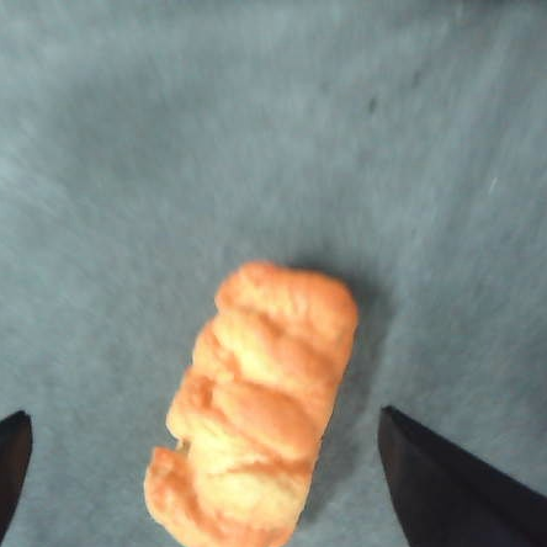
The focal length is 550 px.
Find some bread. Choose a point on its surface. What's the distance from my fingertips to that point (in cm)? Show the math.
Where the fingertips would meet: pixel (208, 427), depth ≈ 12.3 cm
Bread: pixel (253, 403), depth ≈ 19.3 cm
Forward = object depth - fingertip depth = 19.3 - 12.3 = 7.0 cm
Right of the fingertips ≈ 1.6 cm
Down from the fingertips ≈ 0.9 cm
Straight-line distance = √(forward² + right² + down²) = √(7.0² + 1.6² + 0.9²) = 7.2 cm
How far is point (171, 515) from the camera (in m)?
0.191
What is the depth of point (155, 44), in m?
0.290
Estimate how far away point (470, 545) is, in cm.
8.7
